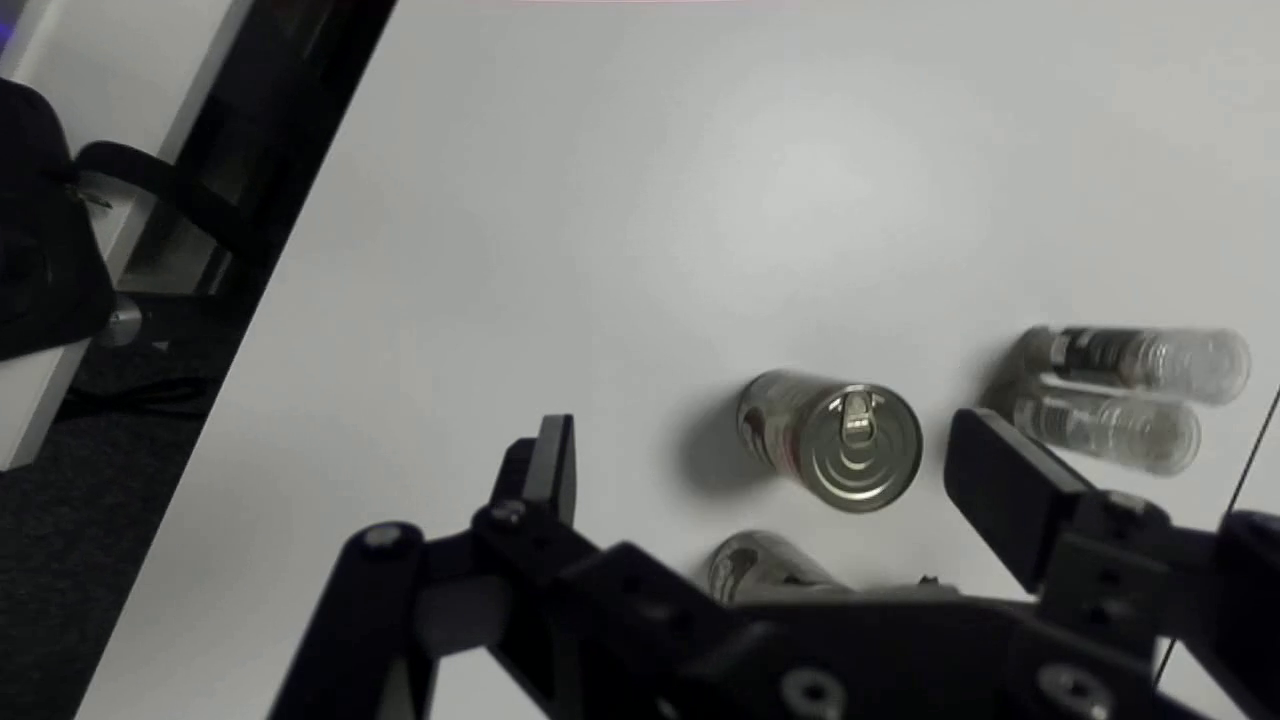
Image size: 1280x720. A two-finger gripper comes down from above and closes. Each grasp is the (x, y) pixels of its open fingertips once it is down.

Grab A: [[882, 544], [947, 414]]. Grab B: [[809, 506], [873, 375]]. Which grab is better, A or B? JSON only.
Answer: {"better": "B", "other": "misses"}

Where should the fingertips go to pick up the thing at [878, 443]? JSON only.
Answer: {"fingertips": [[806, 506], [861, 368]]}

